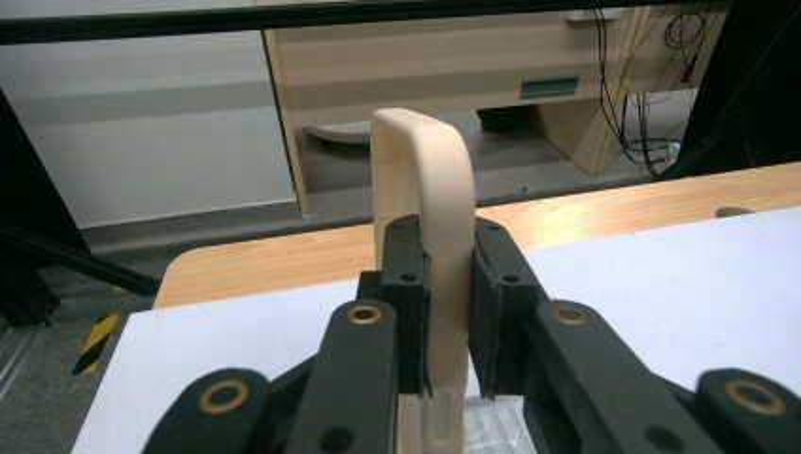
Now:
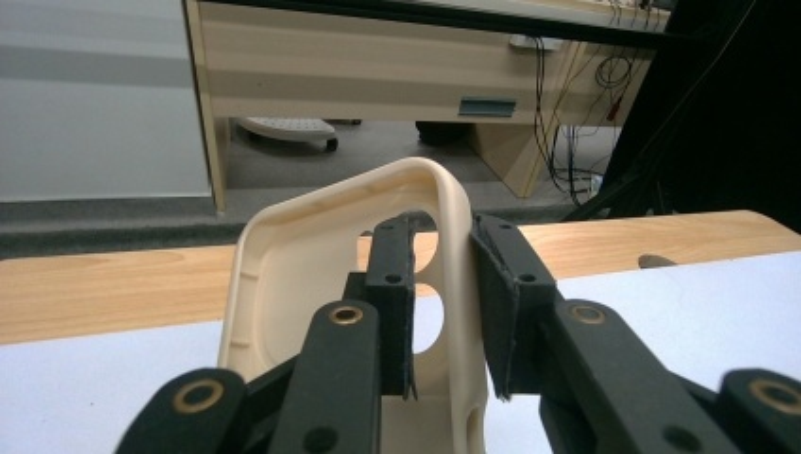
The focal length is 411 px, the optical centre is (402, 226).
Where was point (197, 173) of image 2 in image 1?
[283, 181]
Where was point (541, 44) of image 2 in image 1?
[600, 15]
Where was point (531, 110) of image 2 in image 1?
[596, 84]
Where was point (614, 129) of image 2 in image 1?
[690, 91]
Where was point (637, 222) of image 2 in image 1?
[715, 178]
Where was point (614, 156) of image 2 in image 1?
[692, 119]
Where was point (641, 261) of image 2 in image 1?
[718, 213]
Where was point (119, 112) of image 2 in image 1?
[217, 135]
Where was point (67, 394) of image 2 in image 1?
[268, 329]
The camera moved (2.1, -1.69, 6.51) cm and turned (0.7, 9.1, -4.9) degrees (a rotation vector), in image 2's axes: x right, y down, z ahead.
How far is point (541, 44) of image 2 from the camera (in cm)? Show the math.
Same point in image 1: (600, 15)
Lens distortion: small
Without the rotation = (600, 15) rotated by (-0.7, -9.1, 4.9) degrees = (539, 48)
Disparity in y = 48 - 44 = 4 px, too small to triangulate
Depth by eye ~ 130.6 cm
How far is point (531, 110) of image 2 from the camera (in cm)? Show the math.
Same point in image 1: (596, 84)
Lens distortion: small
Without the rotation = (596, 84) rotated by (-0.7, -9.1, 4.9) degrees = (531, 111)
Disparity in y = 111 - 110 = 1 px, too small to triangulate
Depth by eye ~ 148.5 cm
